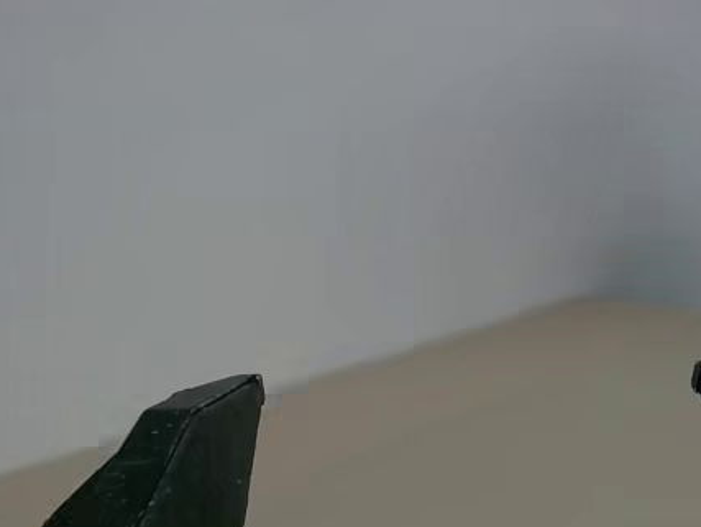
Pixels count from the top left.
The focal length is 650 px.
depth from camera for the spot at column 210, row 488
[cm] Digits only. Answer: 8.1
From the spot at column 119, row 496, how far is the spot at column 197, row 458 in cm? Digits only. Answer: 1.2
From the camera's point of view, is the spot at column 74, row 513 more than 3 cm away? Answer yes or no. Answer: yes
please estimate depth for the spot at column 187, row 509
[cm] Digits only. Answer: 7.3
